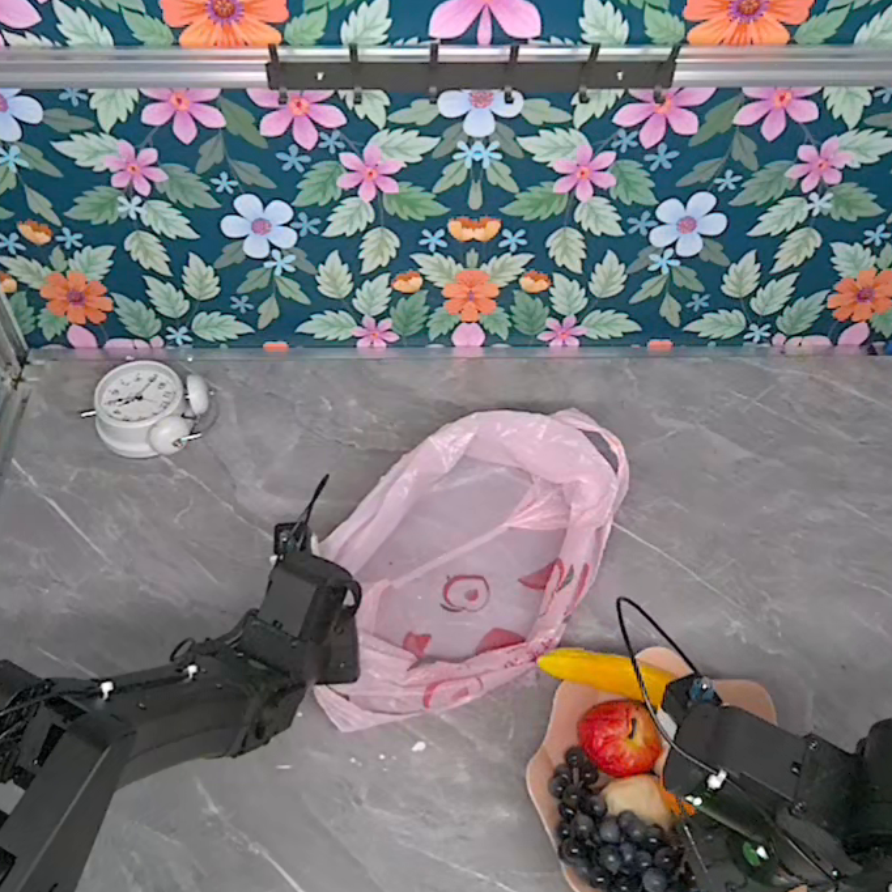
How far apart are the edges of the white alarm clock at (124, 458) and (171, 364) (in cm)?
12.4
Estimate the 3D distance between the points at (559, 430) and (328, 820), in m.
0.44
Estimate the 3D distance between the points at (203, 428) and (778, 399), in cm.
70.6
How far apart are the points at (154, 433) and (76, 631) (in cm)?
23.6
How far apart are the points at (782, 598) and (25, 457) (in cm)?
87.3
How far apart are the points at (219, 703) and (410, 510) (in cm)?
37.2
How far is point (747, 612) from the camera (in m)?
1.00
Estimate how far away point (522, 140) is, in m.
1.04
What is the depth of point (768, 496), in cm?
109.8
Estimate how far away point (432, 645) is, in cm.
97.1
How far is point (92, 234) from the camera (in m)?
1.13
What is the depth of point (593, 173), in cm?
107.1
